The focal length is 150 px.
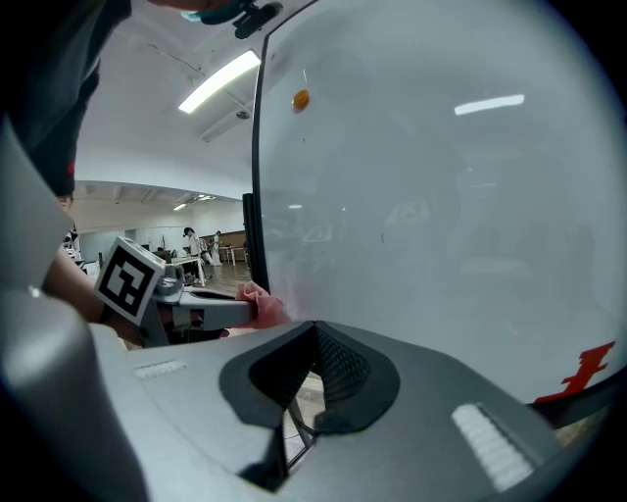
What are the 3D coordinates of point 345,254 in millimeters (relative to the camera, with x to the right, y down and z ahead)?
(36, 6, 173)

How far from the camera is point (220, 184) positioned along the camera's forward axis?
2948 mm

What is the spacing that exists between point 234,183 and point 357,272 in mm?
3988

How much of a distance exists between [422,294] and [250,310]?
0.21 metres

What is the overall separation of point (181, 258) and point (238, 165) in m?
2.76

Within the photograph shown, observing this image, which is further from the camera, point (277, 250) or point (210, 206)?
point (210, 206)

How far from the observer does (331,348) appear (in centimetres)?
8.0

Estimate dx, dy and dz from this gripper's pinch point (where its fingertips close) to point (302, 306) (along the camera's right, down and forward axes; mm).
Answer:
(-13, 39, 122)

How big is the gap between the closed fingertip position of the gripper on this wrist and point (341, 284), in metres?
0.09

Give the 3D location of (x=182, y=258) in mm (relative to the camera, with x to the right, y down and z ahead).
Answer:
(-3358, 231, 3027)

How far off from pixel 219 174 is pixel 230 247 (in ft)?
6.55

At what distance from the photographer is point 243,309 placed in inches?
6.95

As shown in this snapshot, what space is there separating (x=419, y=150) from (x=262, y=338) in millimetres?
196

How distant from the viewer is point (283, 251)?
0.24 m

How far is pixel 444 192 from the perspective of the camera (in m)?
0.10

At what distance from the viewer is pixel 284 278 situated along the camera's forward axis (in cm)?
24.5

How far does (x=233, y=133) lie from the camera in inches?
97.56

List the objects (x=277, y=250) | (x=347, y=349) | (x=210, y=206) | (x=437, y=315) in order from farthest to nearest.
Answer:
(x=210, y=206), (x=277, y=250), (x=437, y=315), (x=347, y=349)

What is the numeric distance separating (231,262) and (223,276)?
0.83 meters

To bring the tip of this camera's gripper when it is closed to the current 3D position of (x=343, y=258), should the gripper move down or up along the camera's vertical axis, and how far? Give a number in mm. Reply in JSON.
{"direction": "up", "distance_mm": 42}

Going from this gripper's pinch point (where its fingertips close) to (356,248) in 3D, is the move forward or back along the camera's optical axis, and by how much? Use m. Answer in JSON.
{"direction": "forward", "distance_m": 0.057}

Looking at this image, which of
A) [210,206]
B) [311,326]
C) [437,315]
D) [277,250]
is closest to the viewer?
[311,326]

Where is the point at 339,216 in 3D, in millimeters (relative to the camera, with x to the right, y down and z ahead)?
(29, -39, 170)

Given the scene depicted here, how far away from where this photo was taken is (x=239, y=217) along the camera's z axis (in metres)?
3.80

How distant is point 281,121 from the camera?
20.3 cm

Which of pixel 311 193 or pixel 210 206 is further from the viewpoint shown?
pixel 210 206

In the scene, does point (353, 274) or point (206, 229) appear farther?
point (206, 229)
